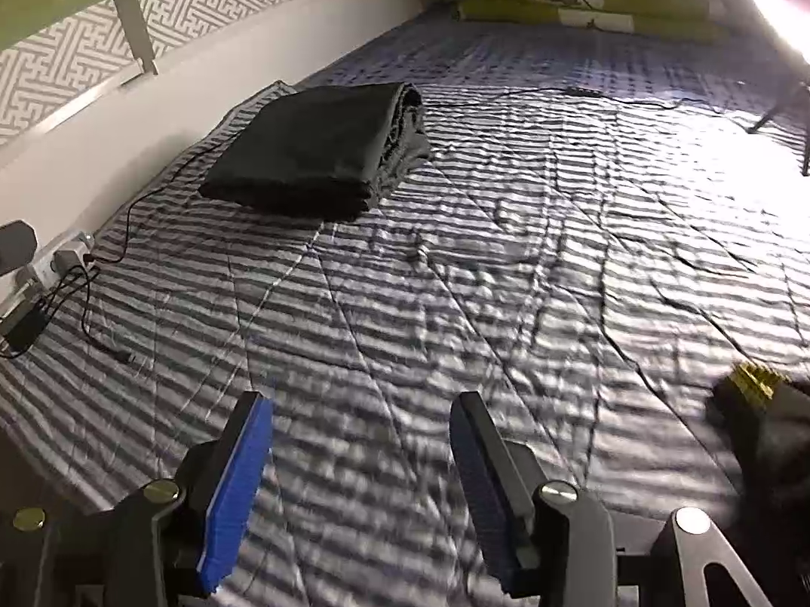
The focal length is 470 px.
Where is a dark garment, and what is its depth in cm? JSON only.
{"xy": [320, 153], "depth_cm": 56.6}
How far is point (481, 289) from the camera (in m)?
0.446
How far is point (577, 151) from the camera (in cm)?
59.8
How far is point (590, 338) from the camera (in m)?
0.371
